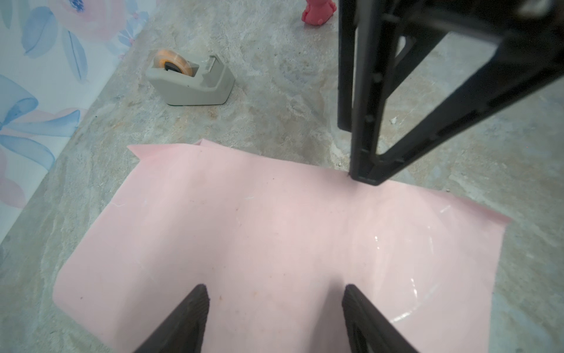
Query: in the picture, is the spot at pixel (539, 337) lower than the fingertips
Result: Yes.
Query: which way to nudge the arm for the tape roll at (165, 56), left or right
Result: Easy: left.
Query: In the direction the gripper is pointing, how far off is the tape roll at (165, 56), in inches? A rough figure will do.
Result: The tape roll at (165, 56): 10 inches.
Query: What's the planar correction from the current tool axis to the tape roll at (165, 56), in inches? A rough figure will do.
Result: It's 6 inches to the left and 4 inches up in the gripper's frame.
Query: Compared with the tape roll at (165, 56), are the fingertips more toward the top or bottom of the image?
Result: The fingertips are nearer the bottom of the image than the tape roll at (165, 56).
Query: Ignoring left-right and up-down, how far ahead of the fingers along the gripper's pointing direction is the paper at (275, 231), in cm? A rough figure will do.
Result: Looks like 3 centimeters.
